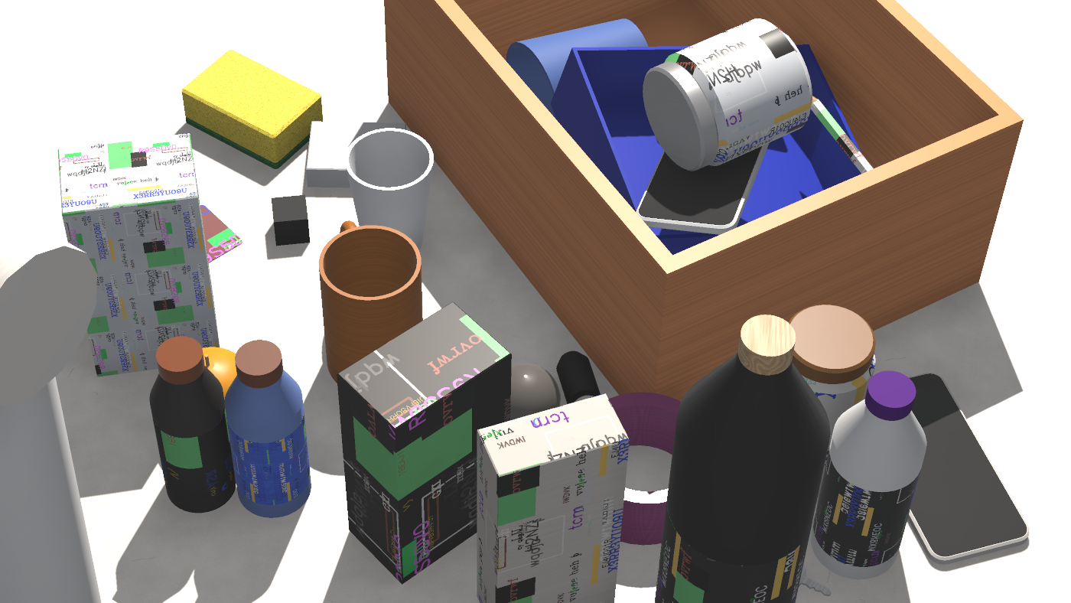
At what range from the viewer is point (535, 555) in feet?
4.169

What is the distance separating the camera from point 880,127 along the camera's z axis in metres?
1.570

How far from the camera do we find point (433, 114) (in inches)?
62.64

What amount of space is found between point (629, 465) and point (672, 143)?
23.2 cm

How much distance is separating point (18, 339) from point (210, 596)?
44.9 cm

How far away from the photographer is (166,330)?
144.8 centimetres

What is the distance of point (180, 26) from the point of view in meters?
1.730

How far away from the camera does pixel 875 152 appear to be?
1.591 meters

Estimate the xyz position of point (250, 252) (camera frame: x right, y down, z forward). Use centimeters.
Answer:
(-21.9, -3.8, 155.7)

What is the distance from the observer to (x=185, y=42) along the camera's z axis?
1.717 m

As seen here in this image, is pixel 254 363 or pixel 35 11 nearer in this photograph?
pixel 254 363

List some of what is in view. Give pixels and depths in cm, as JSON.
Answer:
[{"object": "block", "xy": [291, 220], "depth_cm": 154.4}, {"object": "bottle", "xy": [191, 428], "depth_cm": 132.4}]

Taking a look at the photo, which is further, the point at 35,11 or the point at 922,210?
the point at 35,11

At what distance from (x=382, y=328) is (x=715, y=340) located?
232 mm

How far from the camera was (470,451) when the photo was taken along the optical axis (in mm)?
1313

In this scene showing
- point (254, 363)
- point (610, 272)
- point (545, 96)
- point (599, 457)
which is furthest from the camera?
point (545, 96)

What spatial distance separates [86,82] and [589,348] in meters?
0.504

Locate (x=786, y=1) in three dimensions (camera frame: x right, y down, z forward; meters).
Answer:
(0.201, -0.241, 1.623)
